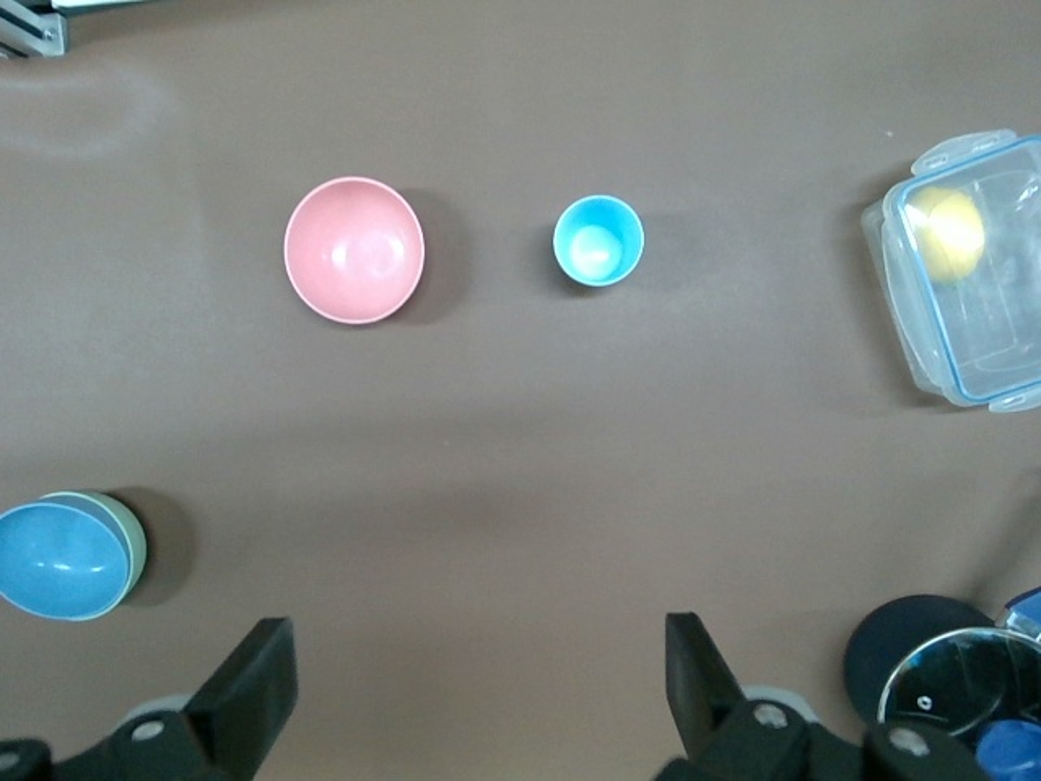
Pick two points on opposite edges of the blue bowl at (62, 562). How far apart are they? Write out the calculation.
Actual size ~ 12.0 cm
Opposite edges: (65, 503), (65, 617)
Size in the image = 617 - 503 = 114 px
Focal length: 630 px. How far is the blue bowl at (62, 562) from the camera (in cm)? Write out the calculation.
Distance from the camera = focal length * actual size / size in the image = 630 * 12.0 / 114 = 66.3 cm
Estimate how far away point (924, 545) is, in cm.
61.7
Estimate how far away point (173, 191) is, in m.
0.649
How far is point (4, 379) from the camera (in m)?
0.685
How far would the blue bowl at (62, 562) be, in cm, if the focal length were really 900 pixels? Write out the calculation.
Distance from the camera = focal length * actual size / size in the image = 900 * 12.0 / 114 = 94.7 cm
